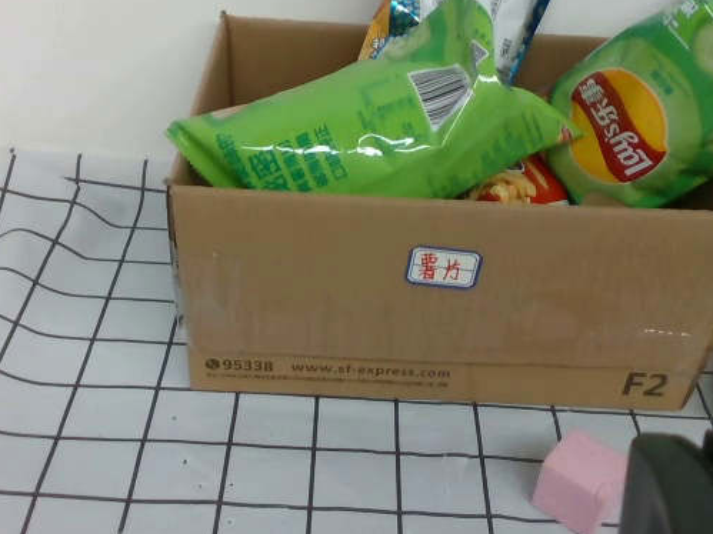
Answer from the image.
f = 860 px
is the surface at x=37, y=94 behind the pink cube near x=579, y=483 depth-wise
yes
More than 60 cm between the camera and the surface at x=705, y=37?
no
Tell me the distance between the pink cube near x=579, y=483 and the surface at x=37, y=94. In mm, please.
around 471 mm
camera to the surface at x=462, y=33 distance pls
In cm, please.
around 45.1 cm
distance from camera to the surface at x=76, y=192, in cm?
around 65.7 cm
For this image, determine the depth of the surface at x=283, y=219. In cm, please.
around 43.8 cm
